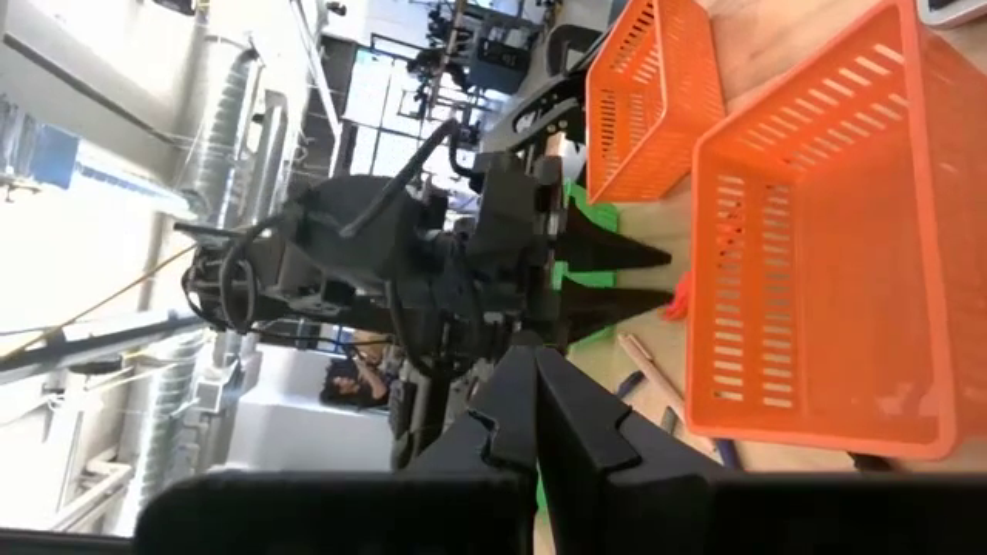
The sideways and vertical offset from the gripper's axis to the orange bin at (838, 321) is 14.8 cm right and 4.1 cm down.
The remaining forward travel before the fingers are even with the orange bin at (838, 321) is 11.0 cm.
